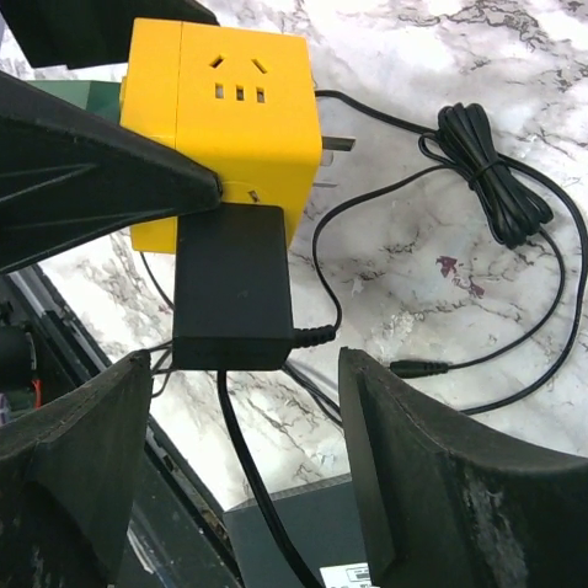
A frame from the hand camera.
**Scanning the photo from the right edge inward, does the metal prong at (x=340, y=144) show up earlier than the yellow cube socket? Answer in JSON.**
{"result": "yes"}

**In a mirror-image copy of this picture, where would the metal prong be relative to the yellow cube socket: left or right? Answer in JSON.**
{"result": "left"}

